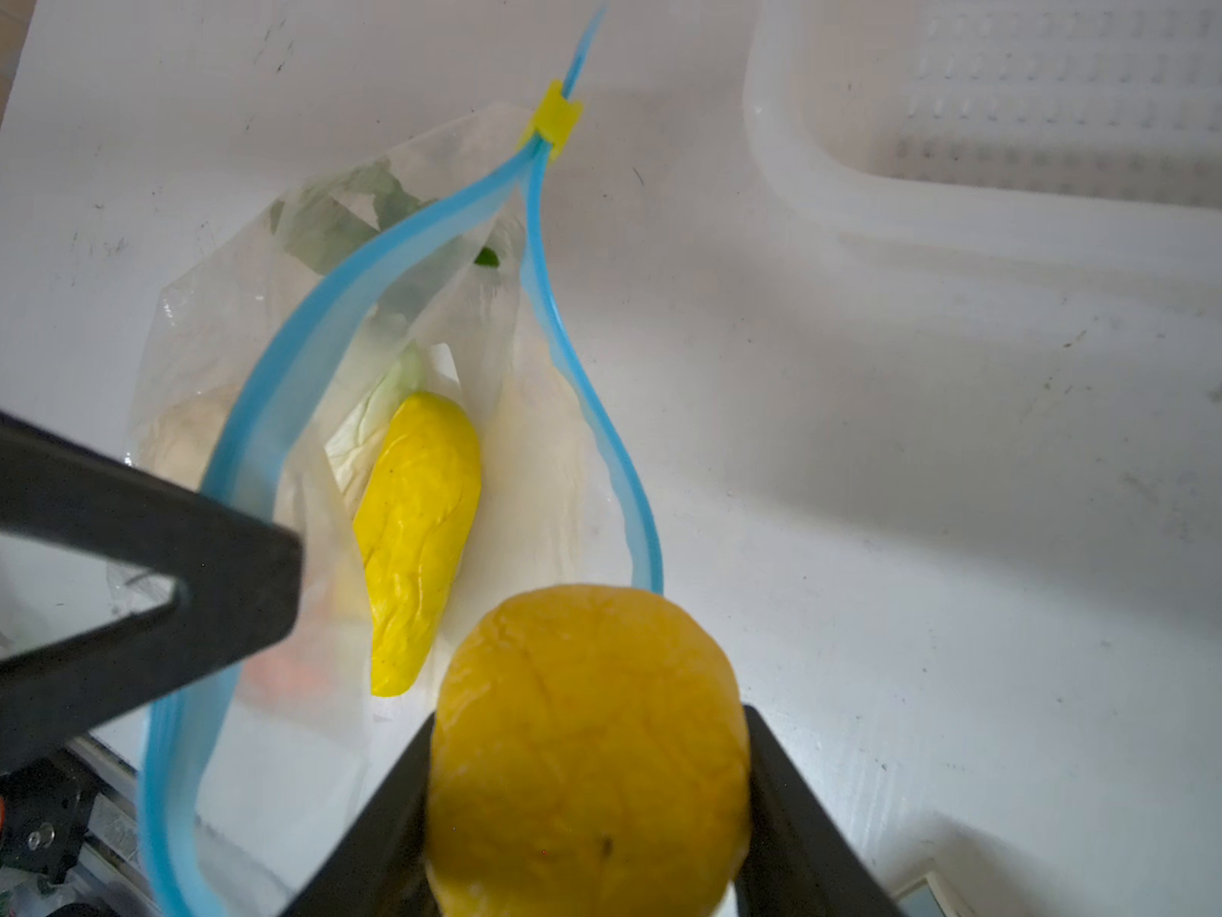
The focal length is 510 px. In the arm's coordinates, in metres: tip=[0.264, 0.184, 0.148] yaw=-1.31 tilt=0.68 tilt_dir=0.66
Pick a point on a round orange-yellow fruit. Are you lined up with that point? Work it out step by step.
Round orange-yellow fruit: at (587, 755)
Where the gripper would land if it went straight down: (584, 737)
Error right in the picture ≈ 0.009 m
Error up in the picture ≈ 0.008 m (as if seen from straight overhead; perspective puts the point's pixel below the landing spot)
Picture right, in the arm's axes = (cos(yaw), sin(yaw)) = (cos(-1.31), sin(-1.31)) = (0.258, -0.966)
Picture up, in the arm's axes = (-sin(yaw), cos(yaw)) = (0.966, 0.258)
Move = error right * picture right + error up * picture up = 0.009 * (0.258, -0.966) + 0.008 * (0.966, 0.258) = (0.010, -0.007) m
Target = tip + move = (0.264, 0.184) + (0.010, -0.007) = (0.274, 0.177) m
Distance to move = sqrt(0.010^2 + (-0.007)^2) = 0.012 m
Lined up (within 0.02 m)? 0.012 < 0.02, so yes
